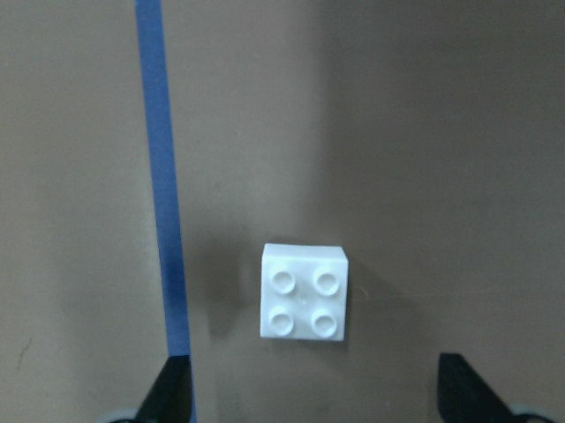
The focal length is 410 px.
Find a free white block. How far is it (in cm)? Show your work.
Pixel: (303, 277)
Edge pixels: (301, 339), (305, 245)
Size in the image = √((305 - 301)² + (339 - 245)²) = 94 px
Real size ≈ 3.7 cm
Depth = focal length × real size / size in the image = 410 × 3.7 / 94 = 16.1 cm
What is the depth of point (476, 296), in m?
0.173
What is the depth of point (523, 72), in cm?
15.9
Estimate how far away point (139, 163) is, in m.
0.168
